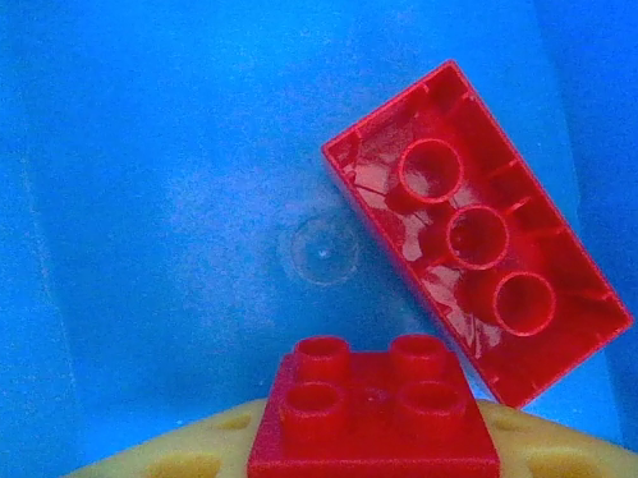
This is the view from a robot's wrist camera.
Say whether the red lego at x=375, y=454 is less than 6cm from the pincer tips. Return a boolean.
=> true
